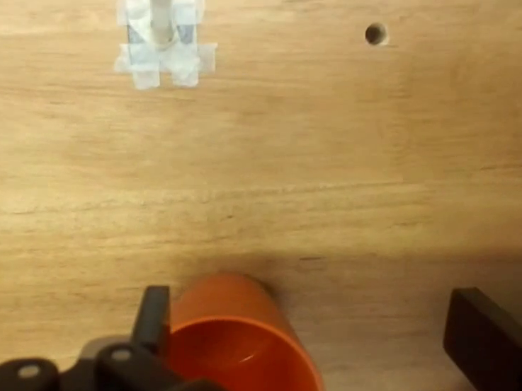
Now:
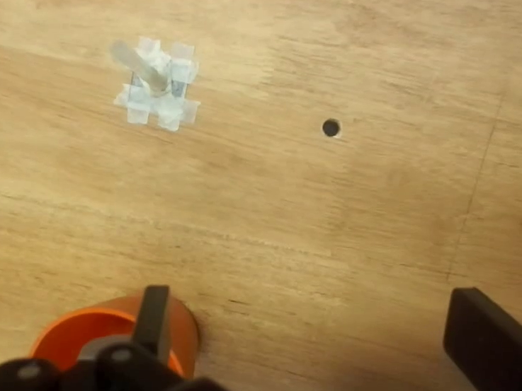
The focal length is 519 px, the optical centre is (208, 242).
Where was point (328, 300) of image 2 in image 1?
[410, 229]
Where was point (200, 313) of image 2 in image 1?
[273, 281]
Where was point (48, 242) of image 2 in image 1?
[79, 251]
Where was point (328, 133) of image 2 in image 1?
[373, 41]
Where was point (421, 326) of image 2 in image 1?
[515, 228]
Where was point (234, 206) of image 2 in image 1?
[284, 153]
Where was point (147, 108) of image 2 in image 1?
[156, 66]
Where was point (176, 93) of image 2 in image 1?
[185, 40]
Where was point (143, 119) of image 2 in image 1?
[154, 81]
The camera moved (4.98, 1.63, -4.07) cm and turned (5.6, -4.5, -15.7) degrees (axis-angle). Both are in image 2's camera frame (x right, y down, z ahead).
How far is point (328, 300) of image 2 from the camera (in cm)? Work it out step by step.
In image 1: (410, 229)
Lens distortion: small
Without the rotation = (410, 229) rotated by (-5.6, 4.5, 15.7) degrees = (449, 343)
Disparity in x = 449 − 328 = 121 px
Pixels from centre = 449 − 208 = 241 px
Depth = (focal length × move right − pixels from centre × move ahead) / disparity = (519 × 4.98 − 241 × (-4.07)) / 121 = (2584.62 − (-980.87)) / 121 = 3565.49 / 121 = 29.5 cm
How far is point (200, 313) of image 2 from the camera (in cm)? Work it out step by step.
In image 1: (273, 281)
Lens distortion: small
Without the rotation = (273, 281) rotated by (-5.6, 4.5, 15.7) degrees = (295, 355)
Disparity in x = 295 − 200 = 95 px
Pixels from centre = 295 − 208 = 87 px
Depth = (focal length × move right − pixels from centre × move ahead) / disparity = (519 × 4.98 − 87 × (-4.07)) / 95 = (2584.62 − (-354.09)) / 95 = 2938.71 / 95 = 30.9 cm
